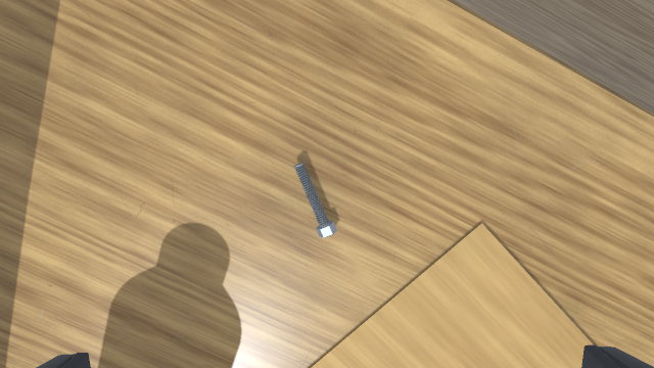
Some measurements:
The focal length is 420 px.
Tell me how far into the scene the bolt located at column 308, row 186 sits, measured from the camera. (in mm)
Somewhere near 190mm.
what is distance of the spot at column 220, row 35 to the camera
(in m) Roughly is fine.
The depth is 0.18m.
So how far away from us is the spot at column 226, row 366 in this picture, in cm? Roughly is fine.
Somewhere near 22cm.
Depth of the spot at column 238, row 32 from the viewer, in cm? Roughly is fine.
That's 18cm.
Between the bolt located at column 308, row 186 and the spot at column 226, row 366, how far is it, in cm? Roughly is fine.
~11cm
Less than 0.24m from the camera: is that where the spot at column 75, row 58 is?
Yes.
